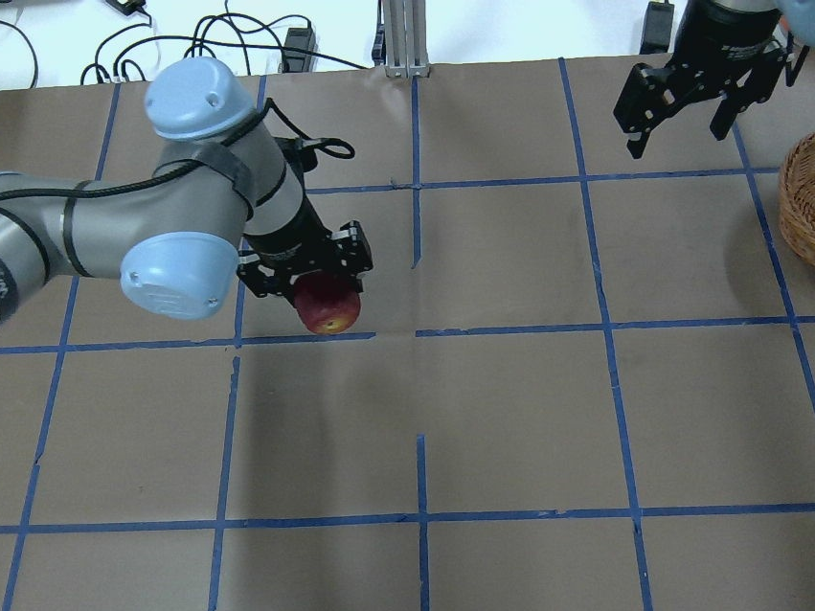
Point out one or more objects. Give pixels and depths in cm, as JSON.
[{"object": "aluminium frame post", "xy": [405, 21], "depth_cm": 97.2}]
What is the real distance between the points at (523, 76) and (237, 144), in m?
0.682
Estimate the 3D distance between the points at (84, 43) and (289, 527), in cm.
102.8
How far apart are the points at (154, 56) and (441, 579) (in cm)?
105.8
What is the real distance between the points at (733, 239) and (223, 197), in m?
0.718
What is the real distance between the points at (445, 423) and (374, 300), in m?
0.199
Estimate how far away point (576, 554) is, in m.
0.762
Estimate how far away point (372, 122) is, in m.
1.037
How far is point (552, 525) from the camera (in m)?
0.773
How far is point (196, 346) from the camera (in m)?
0.898
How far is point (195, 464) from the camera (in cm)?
82.9
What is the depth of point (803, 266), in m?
0.894
